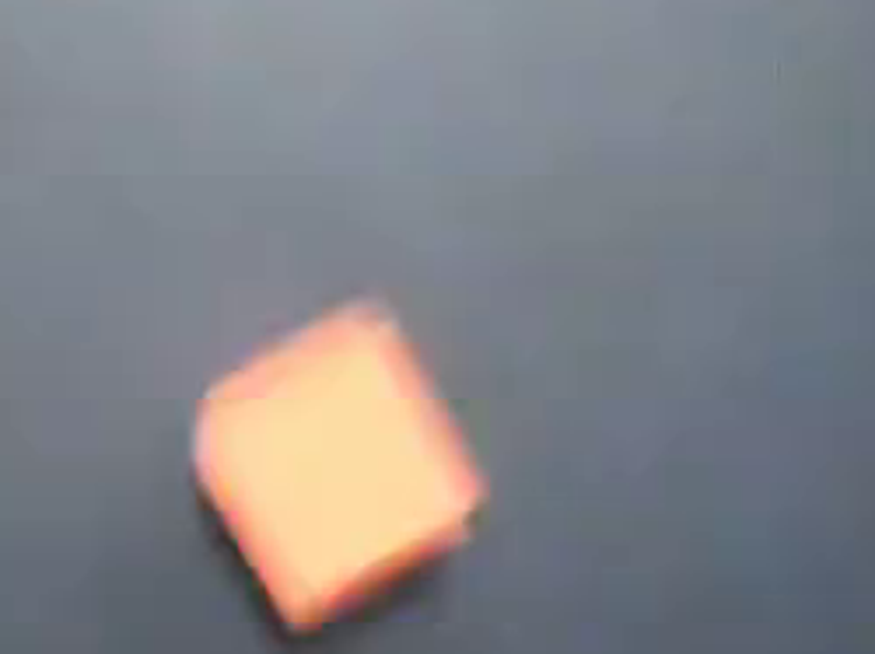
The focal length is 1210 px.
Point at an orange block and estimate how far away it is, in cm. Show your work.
Location: (341, 477)
Opposite edges: (267, 350), (402, 575)
Apparent size = sqrt((402 - 267)**2 + (575 - 350)**2) = 262 px
Physical size ~ 3.1 cm
Distance = focal length * physical size / apparent size = 1210 * 3.1 / 262 = 14.3 cm
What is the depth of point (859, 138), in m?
0.148
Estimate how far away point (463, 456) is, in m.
0.149
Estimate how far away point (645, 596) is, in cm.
15.5
